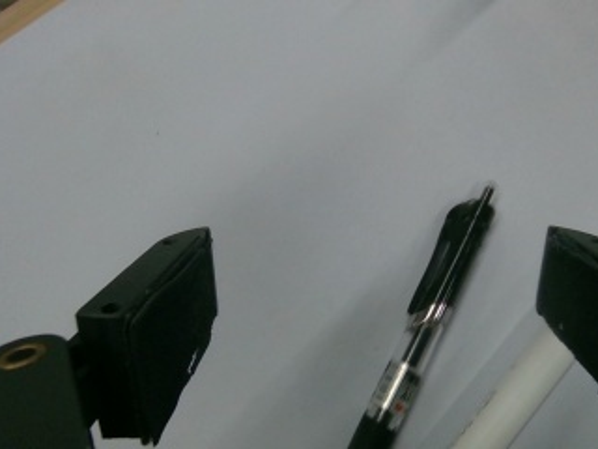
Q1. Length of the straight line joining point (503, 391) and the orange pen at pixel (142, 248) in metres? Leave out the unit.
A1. not in this picture

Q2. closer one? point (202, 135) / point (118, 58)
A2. point (202, 135)

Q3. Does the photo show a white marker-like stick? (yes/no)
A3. yes

